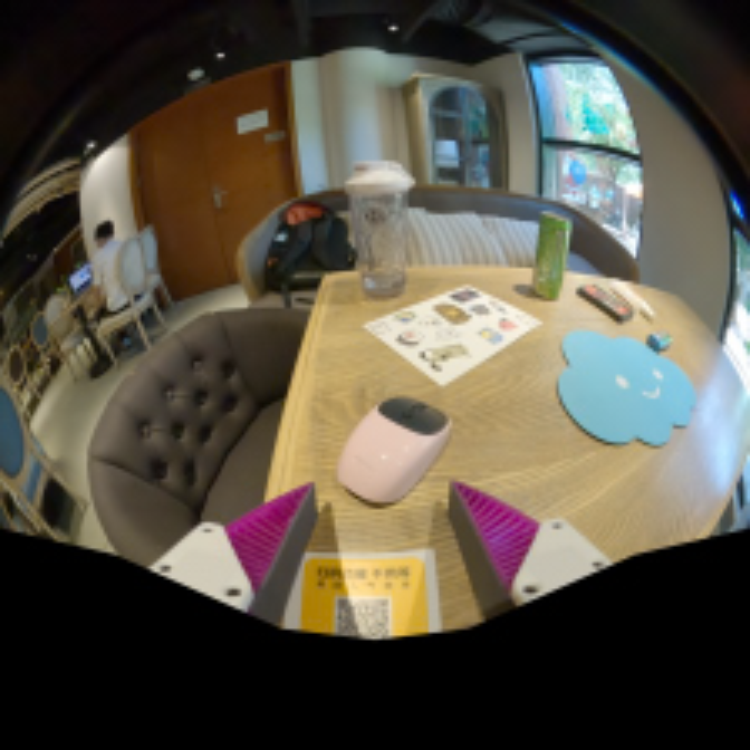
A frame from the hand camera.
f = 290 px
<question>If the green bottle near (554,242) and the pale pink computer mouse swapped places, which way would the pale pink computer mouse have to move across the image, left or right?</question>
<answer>Right</answer>
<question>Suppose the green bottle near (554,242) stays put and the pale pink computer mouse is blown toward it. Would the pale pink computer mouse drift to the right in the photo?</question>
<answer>Yes</answer>
